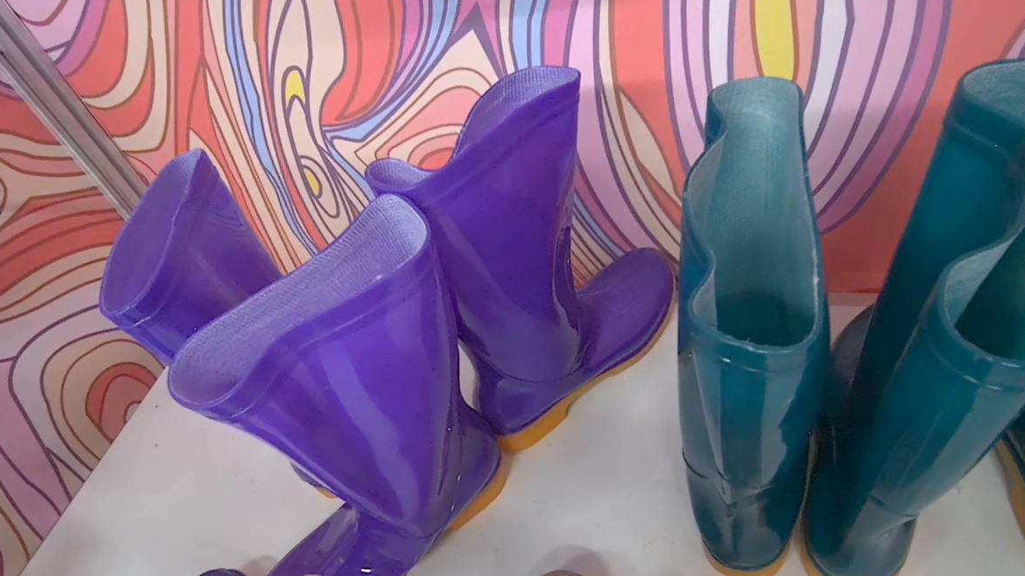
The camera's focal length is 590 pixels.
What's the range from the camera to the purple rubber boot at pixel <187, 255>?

The purple rubber boot at pixel <187, 255> sits about 38.3cm away.

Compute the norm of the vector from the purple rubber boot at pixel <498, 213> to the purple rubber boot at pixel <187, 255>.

Somewhere around 20.2cm.

